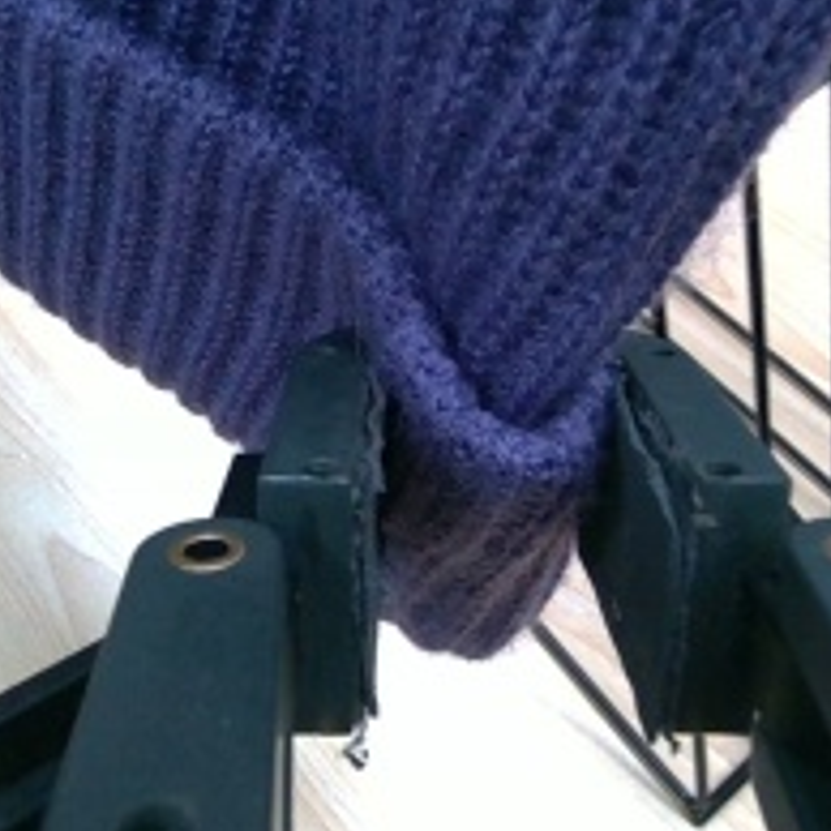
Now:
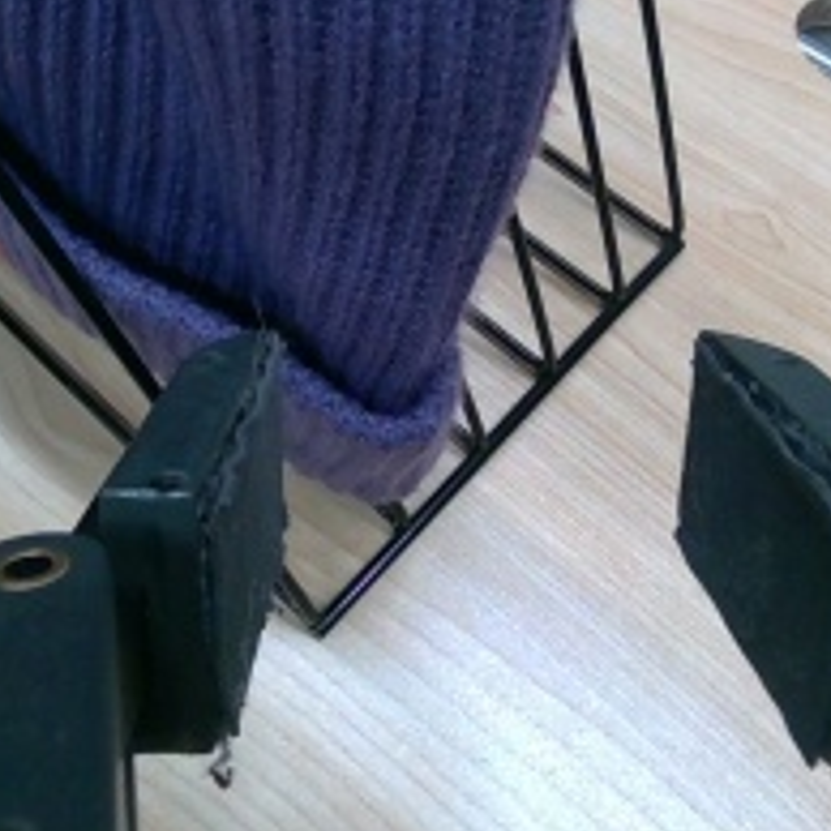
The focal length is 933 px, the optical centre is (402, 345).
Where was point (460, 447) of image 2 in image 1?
hidden
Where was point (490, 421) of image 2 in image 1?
out of view
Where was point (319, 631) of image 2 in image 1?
[697, 820]
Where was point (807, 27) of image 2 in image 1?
out of view
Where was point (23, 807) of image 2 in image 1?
on the gripper
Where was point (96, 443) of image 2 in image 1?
hidden
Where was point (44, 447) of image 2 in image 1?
hidden
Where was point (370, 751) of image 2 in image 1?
out of view
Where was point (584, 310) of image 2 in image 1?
out of view
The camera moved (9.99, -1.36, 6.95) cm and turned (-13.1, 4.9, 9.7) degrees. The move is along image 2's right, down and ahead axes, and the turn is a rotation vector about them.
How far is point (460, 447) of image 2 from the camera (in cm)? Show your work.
Same point in image 1: hidden, so can't triangulate
Depth ≈ 25.3 cm
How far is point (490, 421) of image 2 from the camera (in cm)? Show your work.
Same point in image 1: out of view, so can't triangulate
Depth ≈ 25.8 cm
